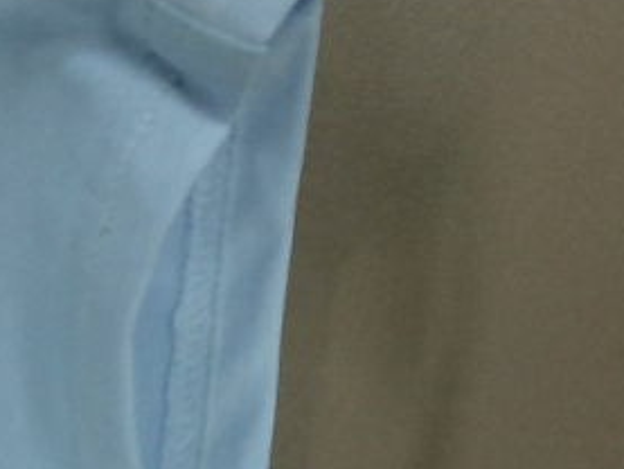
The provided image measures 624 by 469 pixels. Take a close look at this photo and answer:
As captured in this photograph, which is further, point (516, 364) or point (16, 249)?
point (516, 364)

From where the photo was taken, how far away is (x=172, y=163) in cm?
19.6

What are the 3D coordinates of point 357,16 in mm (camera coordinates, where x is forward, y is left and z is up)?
(204, -9, 43)

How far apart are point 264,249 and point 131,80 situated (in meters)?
0.041

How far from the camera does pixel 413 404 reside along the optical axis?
0.211 meters

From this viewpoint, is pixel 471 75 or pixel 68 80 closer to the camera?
pixel 68 80

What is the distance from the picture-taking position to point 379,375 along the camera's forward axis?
0.685ft

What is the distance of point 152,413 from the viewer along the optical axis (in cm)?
19.7

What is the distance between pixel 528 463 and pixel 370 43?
8.9 cm

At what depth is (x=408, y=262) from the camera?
0.209 m

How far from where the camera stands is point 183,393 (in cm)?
19.8

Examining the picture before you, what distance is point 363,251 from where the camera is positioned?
0.678 feet

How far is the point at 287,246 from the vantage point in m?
0.202

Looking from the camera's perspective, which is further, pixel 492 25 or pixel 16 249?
pixel 492 25

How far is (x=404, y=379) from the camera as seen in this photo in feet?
0.689

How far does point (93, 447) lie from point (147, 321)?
25mm

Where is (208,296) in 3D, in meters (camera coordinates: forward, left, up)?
(0.199, 0.020, -0.012)

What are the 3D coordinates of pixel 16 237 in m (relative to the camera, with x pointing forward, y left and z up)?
(0.190, 0.055, -0.001)

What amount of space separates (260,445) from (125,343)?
0.032 metres
